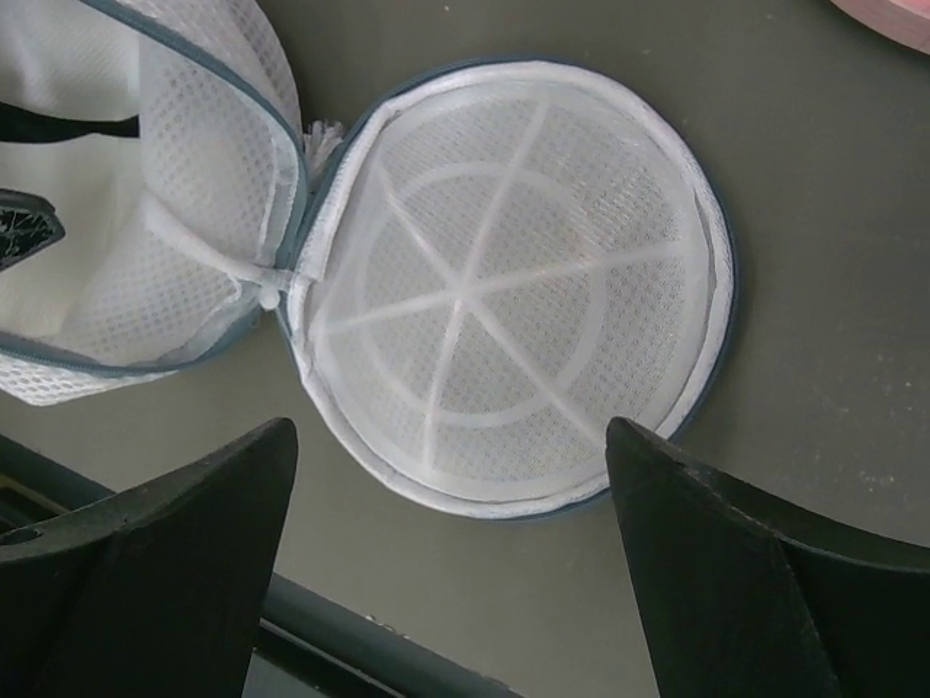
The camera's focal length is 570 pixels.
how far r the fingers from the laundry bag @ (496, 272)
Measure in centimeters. 6.9 cm from the fingertips.
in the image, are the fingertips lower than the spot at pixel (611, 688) No.
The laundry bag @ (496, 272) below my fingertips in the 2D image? No.
